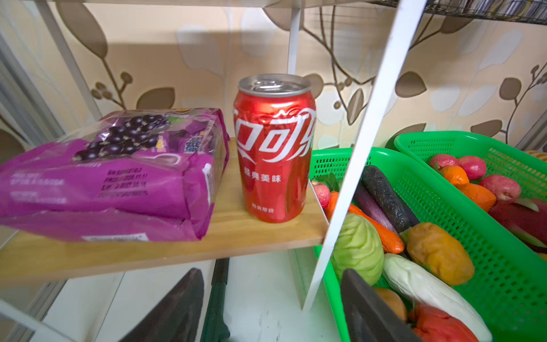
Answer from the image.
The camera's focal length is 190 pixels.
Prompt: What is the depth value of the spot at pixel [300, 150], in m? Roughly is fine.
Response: 0.14 m.

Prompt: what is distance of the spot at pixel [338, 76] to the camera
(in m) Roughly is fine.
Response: 0.39 m.

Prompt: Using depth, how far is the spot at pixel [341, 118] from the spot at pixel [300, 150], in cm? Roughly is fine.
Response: 35 cm.

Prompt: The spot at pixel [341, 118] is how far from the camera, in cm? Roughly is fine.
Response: 44 cm.

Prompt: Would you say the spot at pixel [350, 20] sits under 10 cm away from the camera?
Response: Nope.

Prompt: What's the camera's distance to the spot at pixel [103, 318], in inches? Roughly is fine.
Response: 10 in.

